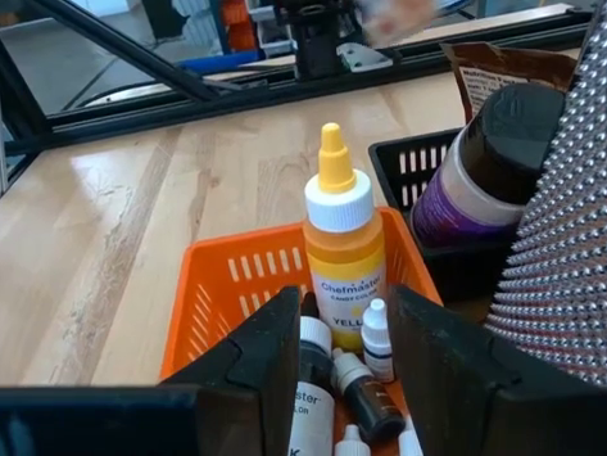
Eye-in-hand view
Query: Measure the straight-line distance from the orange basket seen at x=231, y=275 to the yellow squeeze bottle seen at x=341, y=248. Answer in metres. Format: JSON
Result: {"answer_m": 0.081}
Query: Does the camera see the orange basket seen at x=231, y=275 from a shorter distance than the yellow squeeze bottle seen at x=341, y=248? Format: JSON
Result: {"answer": false}
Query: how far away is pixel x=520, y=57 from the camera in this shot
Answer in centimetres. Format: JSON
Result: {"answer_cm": 19.0}
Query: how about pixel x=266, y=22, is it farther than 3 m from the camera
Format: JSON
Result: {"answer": false}
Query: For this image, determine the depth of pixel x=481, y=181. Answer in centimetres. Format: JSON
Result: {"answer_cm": 16.8}
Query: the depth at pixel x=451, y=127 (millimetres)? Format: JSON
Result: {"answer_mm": 391}
